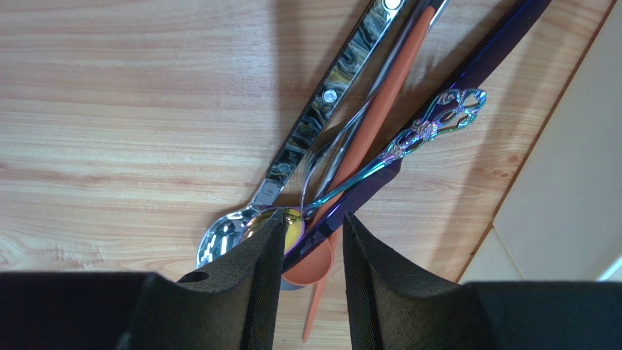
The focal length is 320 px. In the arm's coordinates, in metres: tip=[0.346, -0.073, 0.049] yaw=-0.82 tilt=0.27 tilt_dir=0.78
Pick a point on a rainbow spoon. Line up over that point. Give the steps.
Rainbow spoon: pixel (394, 153)
Where the gripper would land: (315, 175)
Offset right in the picture ≈ 0.038 m
Offset up in the picture ≈ 0.025 m
Picture right, in the arm's axes = (cos(yaw), sin(yaw)) = (cos(-0.82), sin(-0.82)) = (0.682, -0.731)
Picture up, in the arm's axes = (-sin(yaw), cos(yaw)) = (0.731, 0.682)
Move = offset right × picture right + offset up × picture up = 0.038 × (0.682, -0.731) + 0.025 × (0.731, 0.682) = (0.044, -0.011) m
Target = tip + move = (0.346, -0.073) + (0.044, -0.011) = (0.390, -0.084) m
Distance to move = √(0.044² + (-0.011)²) = 0.045 m
Lined up already (within 0.02 m)? 0.045 ≥ 0.02, so no
